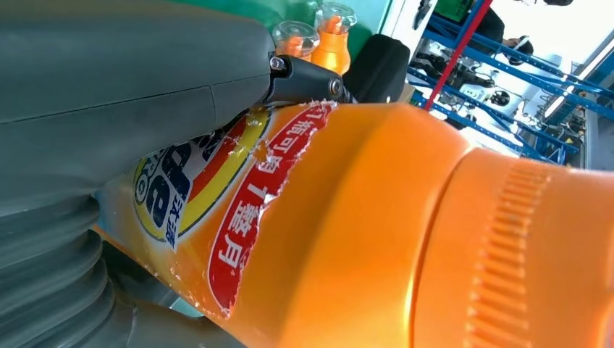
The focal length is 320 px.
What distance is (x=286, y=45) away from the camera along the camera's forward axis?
0.394 metres

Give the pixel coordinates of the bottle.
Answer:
(377, 240)
